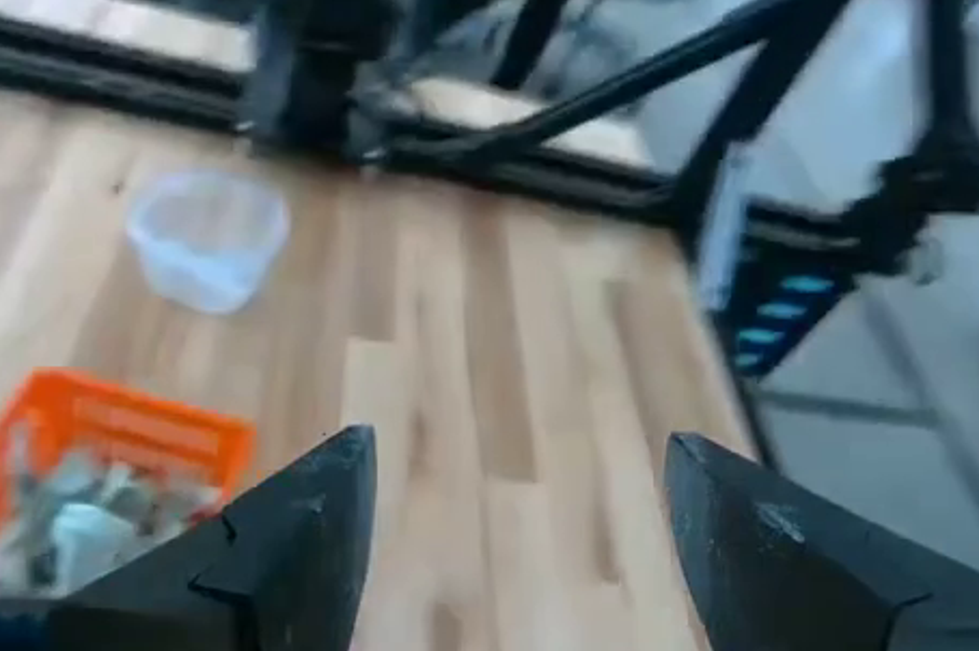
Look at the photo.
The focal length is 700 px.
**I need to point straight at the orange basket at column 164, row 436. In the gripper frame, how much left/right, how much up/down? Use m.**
left: 0.173 m / down: 0.116 m

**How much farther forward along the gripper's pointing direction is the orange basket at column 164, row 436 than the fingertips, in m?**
0.234 m

